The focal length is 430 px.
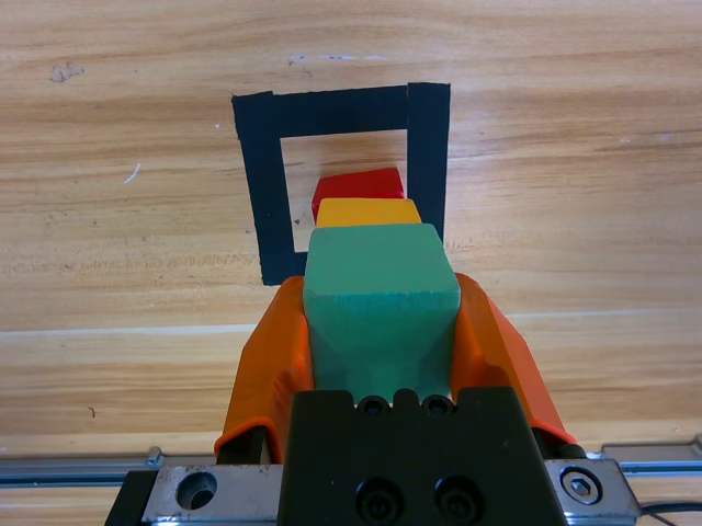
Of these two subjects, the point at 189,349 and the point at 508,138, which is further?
the point at 189,349

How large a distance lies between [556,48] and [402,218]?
11.3cm

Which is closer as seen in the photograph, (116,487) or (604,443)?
(604,443)

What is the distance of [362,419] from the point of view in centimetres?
7.4

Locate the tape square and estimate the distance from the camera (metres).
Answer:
(428, 141), 0.211 metres

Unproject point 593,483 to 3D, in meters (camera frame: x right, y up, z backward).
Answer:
(0.039, -0.035, -0.068)

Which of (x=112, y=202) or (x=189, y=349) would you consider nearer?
(x=112, y=202)

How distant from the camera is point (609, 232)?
231 mm

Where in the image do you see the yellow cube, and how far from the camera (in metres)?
(369, 212), 0.162 metres

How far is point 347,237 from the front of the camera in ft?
0.42

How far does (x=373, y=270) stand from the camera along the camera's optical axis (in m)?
0.12

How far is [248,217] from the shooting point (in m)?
0.23

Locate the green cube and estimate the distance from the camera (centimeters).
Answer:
[381,288], 11.0 centimeters

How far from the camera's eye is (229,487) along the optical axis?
7.2cm

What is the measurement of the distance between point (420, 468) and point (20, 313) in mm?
293

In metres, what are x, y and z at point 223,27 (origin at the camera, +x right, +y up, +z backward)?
(-0.056, 0.106, -0.191)

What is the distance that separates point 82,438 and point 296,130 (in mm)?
278

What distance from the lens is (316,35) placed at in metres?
0.19

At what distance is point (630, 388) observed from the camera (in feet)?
0.92

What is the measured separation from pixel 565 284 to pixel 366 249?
0.17 meters
